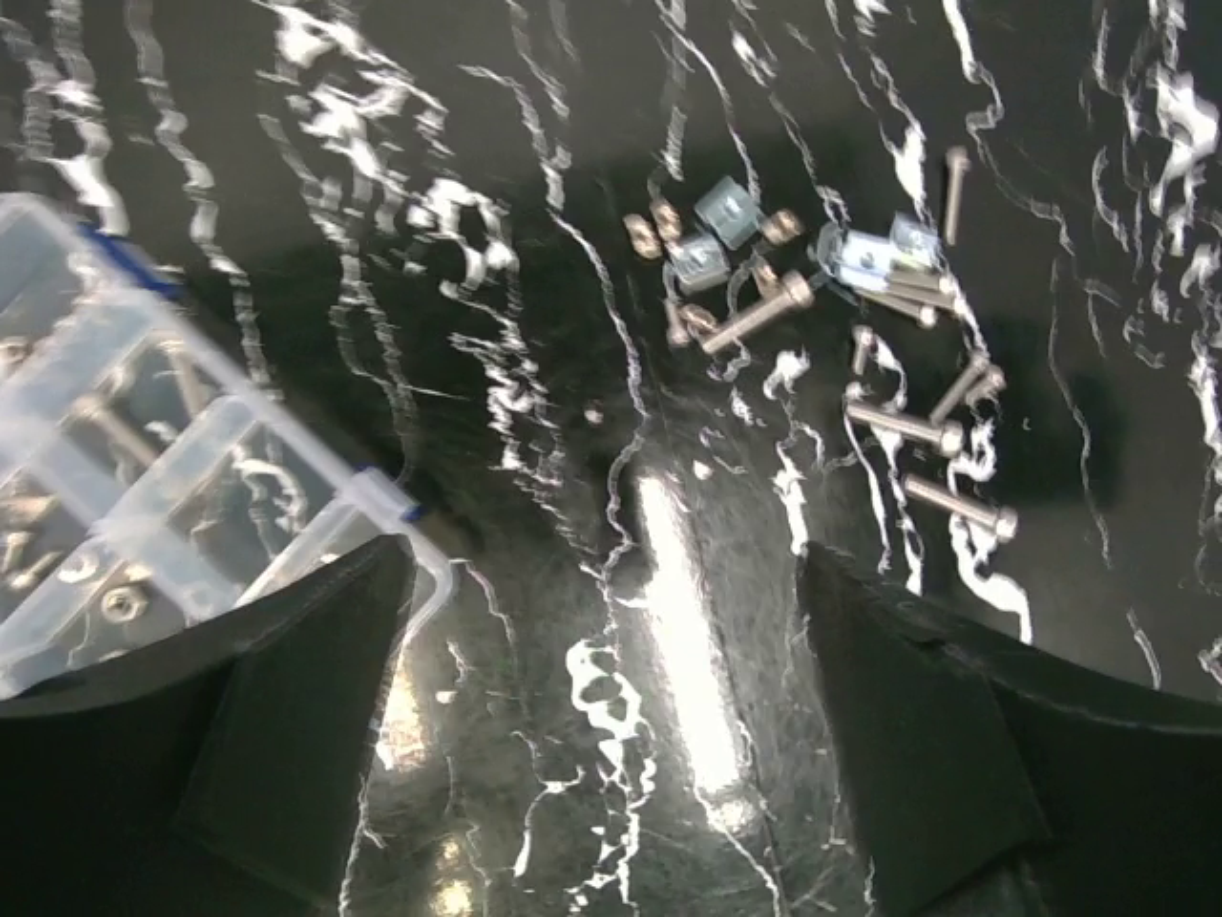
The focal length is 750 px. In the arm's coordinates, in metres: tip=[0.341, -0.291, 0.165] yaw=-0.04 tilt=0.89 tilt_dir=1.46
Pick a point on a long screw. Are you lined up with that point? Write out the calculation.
Long screw: at (944, 438)
Going straight down, the gripper lands at: (571, 521)
Gap right in the picture ≈ 0.150 m
Gap up in the picture ≈ 0.036 m
Picture right, in the arm's axes = (cos(yaw), sin(yaw)) = (cos(-0.04), sin(-0.04)) = (0.999, -0.040)
Picture up, in the arm's axes = (-sin(yaw), cos(yaw)) = (0.040, 0.999)
Move = gap right * picture right + gap up * picture up = 0.150 * (0.999, -0.040) + 0.036 * (0.040, 0.999) = (0.151, 0.030) m
Target = tip + move = (0.341, -0.291) + (0.151, 0.030) = (0.492, -0.261) m
Distance to move = sqrt(0.151^2 + 0.030^2) = 0.154 m
Lined up (within 0.02 m)? 0.154 >= 0.02, so no
